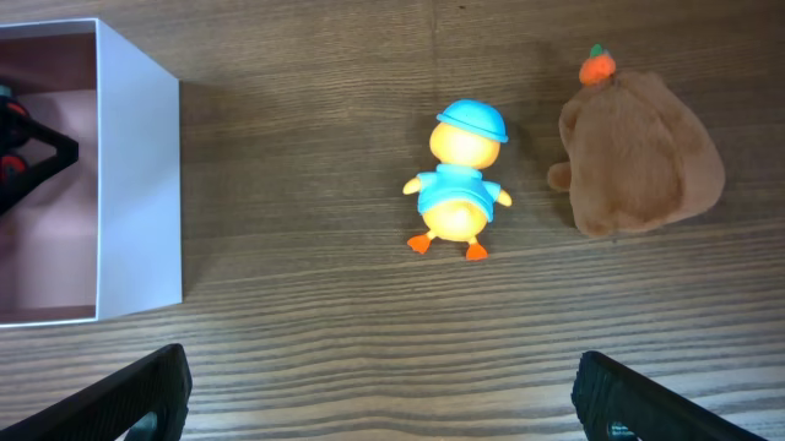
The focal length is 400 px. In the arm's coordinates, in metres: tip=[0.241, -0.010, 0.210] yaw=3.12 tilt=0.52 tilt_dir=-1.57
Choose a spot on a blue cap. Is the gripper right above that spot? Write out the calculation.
Blue cap: pixel (470, 114)
Going straight down, the gripper lands at: (393, 288)
Offset right in the image ≈ 0.053 m
Offset up in the image ≈ 0.124 m
Image right, in the arm's axes = (cos(yaw), sin(yaw)) = (cos(3.12), sin(3.12)) = (-1.000, 0.022)
Image up, in the arm's axes = (-sin(yaw), cos(yaw)) = (-0.022, -1.000)
Move = offset right × image right + offset up × image up = 0.053 × (-1.000, 0.022) + 0.124 × (-0.022, -1.000) = (-0.056, -0.123) m
Goal = tip + move = (0.241, -0.010) + (-0.056, -0.123) = (0.185, -0.133) m
Distance to move = √((-0.056)² + (-0.123)²) = 0.135 m
Lined up (within 0.02 m)? 0.135 ≥ 0.02, so no
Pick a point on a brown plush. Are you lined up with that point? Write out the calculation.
Brown plush: pixel (642, 177)
Going straight down, the gripper lands at: (393, 288)
Offset right in the image ≈ 0.152 m
Offset up in the image ≈ 0.074 m
Image right, in the arm's axes = (cos(yaw), sin(yaw)) = (cos(3.12), sin(3.12)) = (-1.000, 0.022)
Image up, in the arm's axes = (-sin(yaw), cos(yaw)) = (-0.022, -1.000)
Move = offset right × image right + offset up × image up = 0.152 × (-1.000, 0.022) + 0.074 × (-0.022, -1.000) = (-0.154, -0.071) m
Goal = tip + move = (0.241, -0.010) + (-0.154, -0.071) = (0.087, -0.081) m
Distance to move = √((-0.154)² + (-0.071)²) = 0.170 m
Lined up (within 0.02 m)? 0.170 ≥ 0.02, so no
